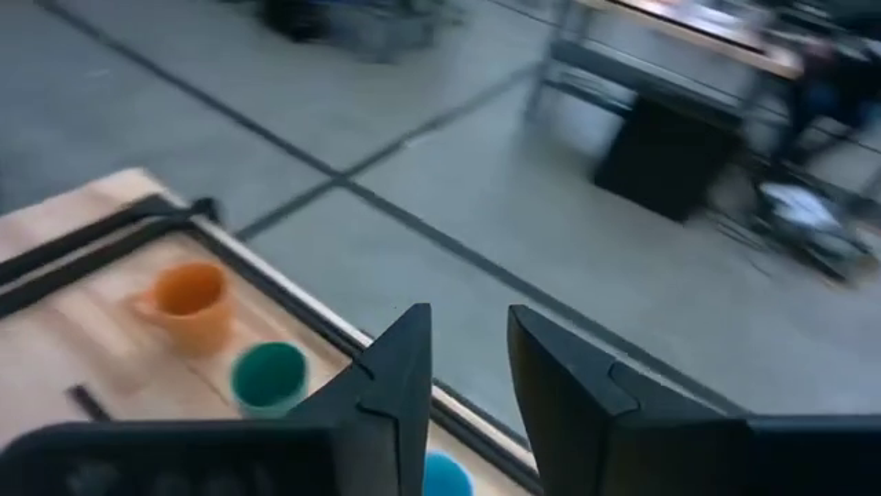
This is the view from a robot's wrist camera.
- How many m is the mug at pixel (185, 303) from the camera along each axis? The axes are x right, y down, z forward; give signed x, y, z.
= (-0.315, 0.073, 0.556)
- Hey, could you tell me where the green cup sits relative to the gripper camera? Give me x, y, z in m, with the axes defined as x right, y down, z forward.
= (-0.189, 0.141, 0.506)
